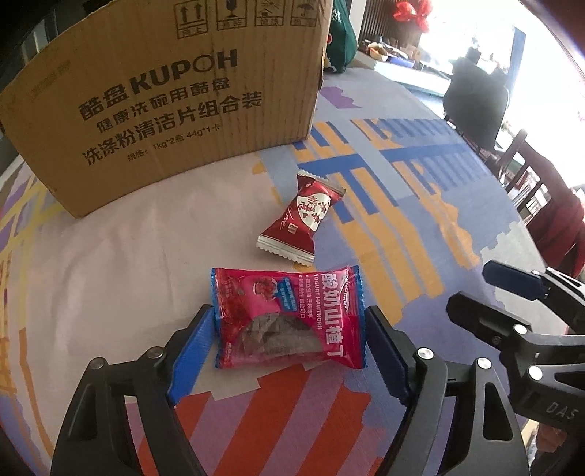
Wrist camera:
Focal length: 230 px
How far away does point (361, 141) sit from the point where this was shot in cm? 19.5cm
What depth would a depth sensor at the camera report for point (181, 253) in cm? 13.3cm
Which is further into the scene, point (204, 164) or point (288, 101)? Point (204, 164)
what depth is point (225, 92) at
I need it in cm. 11.4cm
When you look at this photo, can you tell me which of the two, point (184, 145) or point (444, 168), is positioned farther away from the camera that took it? Point (444, 168)
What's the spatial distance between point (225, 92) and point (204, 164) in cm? 6.6cm
